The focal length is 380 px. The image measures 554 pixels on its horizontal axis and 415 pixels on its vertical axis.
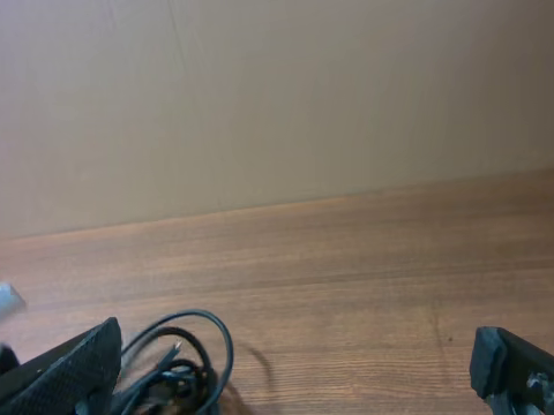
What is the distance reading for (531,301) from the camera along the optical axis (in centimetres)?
33.3

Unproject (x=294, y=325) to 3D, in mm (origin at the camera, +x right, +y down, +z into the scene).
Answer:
(19, 118, 372)

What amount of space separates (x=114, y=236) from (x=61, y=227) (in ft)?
0.482

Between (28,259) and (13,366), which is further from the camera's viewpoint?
(28,259)

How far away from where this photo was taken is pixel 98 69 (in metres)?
0.597

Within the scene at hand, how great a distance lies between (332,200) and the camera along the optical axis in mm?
624

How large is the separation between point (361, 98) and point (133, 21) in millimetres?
357

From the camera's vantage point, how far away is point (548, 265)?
0.372 m

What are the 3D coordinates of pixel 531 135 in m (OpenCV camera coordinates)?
(0.402, -0.114, 0.560)

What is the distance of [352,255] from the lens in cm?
46.4

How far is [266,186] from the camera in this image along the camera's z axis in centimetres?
65.0

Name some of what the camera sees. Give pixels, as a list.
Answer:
- cables (185, 357)

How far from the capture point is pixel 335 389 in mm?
296

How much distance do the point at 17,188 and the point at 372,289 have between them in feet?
2.190

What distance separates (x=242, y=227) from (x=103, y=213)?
292 mm

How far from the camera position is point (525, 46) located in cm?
50.9

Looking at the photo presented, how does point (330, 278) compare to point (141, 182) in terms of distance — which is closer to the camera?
point (330, 278)

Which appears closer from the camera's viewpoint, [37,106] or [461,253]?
[461,253]
